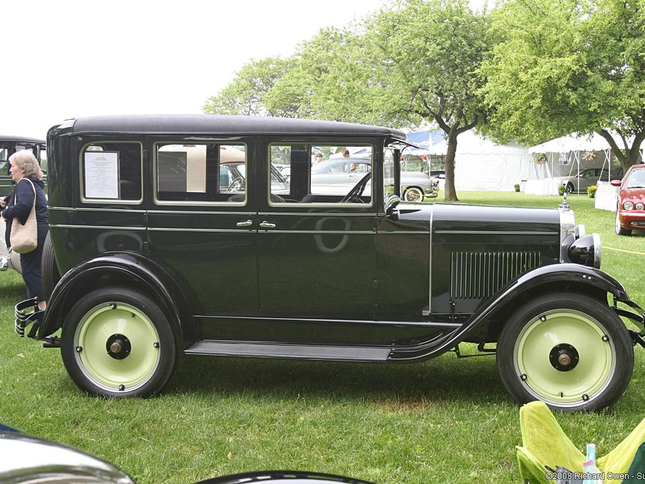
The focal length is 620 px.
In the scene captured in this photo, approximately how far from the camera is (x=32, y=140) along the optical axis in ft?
33.4

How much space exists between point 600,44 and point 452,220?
1949cm

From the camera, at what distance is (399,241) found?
4756 mm

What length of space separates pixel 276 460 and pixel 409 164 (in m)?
3.99

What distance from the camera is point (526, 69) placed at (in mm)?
21401

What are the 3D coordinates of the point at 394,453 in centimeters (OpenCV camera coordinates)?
(46, 134, 391)

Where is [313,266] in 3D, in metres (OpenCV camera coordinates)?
(-0.07, 0.19, 4.83)

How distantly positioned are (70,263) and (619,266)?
827 centimetres

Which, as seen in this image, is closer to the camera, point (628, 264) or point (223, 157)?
point (223, 157)

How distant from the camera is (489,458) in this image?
151 inches

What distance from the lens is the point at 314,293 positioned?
4873 millimetres

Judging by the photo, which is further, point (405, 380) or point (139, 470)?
point (405, 380)

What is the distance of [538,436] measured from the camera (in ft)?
9.57

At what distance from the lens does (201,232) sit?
4888mm

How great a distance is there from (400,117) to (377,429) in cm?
2368

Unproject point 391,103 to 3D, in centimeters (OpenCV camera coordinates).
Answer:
(291, -579, 2597)

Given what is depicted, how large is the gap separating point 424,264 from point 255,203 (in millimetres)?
1397

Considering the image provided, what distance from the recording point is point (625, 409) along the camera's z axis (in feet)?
14.6

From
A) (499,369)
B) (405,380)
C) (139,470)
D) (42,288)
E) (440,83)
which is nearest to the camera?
(139,470)

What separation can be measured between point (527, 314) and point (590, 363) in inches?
22.5

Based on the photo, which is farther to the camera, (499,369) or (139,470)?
(499,369)

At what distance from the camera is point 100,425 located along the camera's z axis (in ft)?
14.4

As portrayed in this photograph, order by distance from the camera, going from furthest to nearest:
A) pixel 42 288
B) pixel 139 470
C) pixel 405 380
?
1. pixel 42 288
2. pixel 405 380
3. pixel 139 470
